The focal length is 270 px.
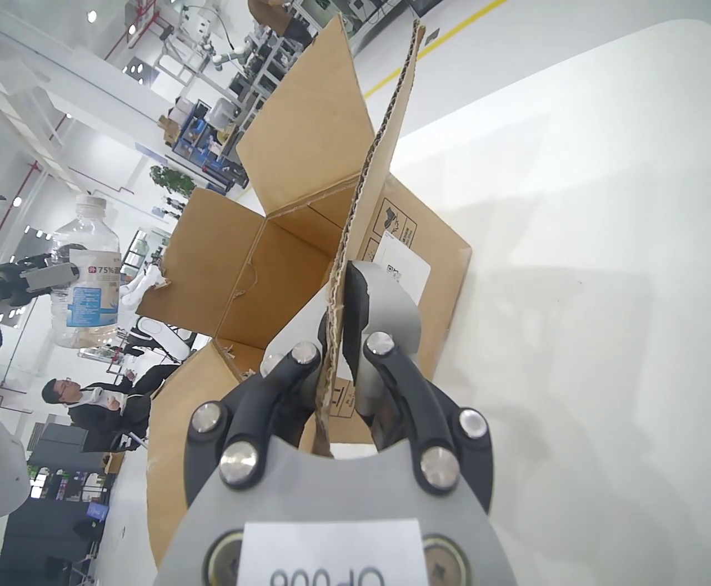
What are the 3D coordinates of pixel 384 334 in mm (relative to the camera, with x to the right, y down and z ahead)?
(14, 16, 87)

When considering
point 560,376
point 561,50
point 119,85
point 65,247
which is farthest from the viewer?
point 119,85

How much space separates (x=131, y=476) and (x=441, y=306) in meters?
5.118

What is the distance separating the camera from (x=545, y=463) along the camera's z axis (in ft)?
0.610

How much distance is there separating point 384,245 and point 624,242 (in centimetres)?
20.1

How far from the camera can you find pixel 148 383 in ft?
7.391

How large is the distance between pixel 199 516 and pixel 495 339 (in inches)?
10.18

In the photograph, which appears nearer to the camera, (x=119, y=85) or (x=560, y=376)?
(x=560, y=376)

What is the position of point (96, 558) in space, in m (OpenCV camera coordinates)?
(-3.668, 4.080, 3.543)

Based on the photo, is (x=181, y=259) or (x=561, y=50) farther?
(x=561, y=50)

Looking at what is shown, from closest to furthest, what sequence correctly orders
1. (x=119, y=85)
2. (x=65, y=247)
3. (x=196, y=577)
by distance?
1. (x=196, y=577)
2. (x=65, y=247)
3. (x=119, y=85)

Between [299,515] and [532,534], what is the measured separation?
232mm

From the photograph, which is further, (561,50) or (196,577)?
(561,50)

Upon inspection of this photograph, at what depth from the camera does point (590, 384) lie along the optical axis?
0.602 ft

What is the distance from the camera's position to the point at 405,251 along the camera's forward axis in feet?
0.692

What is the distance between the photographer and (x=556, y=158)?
0.265m

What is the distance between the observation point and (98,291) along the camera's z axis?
0.325 metres

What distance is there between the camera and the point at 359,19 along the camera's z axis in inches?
109.41

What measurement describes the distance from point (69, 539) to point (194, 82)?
24.723 feet

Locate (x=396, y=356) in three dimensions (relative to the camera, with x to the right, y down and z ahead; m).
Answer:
(0.017, 0.021, 0.082)

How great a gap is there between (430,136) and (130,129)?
5635 millimetres

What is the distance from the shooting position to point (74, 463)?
12.427 ft

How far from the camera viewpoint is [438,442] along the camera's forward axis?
2.51 inches
